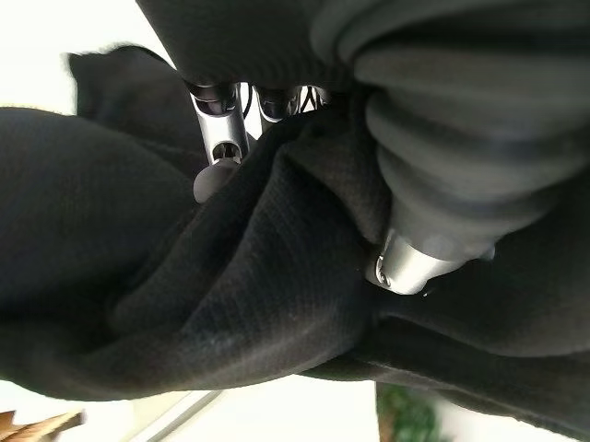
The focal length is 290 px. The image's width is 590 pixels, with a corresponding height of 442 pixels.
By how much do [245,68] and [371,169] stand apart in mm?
40

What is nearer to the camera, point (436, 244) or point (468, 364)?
point (436, 244)

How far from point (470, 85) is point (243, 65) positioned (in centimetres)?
5.2

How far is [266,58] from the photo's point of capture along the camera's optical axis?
0.218 feet

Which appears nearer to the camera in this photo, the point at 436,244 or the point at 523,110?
the point at 523,110

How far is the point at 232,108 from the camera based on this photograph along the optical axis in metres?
0.105

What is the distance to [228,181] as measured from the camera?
8.2 cm

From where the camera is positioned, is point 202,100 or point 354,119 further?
point 202,100

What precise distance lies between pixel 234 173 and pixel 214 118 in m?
0.035

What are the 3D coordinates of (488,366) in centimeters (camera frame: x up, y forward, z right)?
(-4.0, 9.0, 5.8)

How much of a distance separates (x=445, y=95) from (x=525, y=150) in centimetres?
1.5

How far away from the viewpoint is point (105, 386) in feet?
0.262

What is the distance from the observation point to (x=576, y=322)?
0.063 m

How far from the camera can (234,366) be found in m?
0.077

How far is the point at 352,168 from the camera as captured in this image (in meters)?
0.069

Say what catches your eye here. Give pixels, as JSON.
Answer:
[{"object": "black garment", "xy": [230, 305]}]

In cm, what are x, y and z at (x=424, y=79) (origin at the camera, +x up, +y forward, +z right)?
(2.5, 4.5, 1.9)

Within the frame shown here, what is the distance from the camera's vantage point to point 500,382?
0.088 meters
